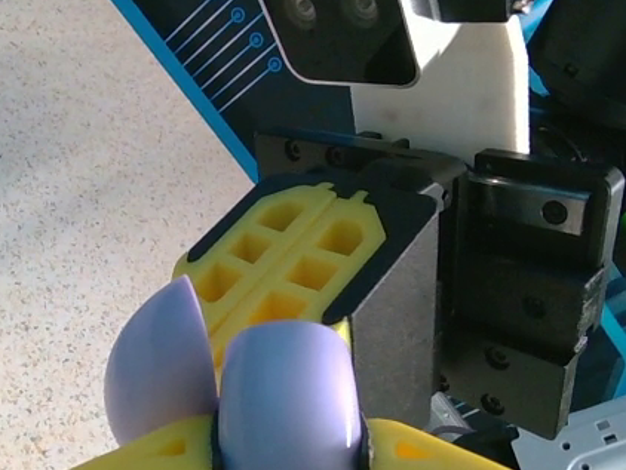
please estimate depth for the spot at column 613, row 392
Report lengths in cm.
Maybe 76.0 cm.
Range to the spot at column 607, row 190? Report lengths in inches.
Depth: 5.1 in.
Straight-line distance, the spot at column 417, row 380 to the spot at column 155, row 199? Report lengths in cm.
Approximately 41.6 cm.
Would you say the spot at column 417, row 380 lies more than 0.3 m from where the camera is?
No
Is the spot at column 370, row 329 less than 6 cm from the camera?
No
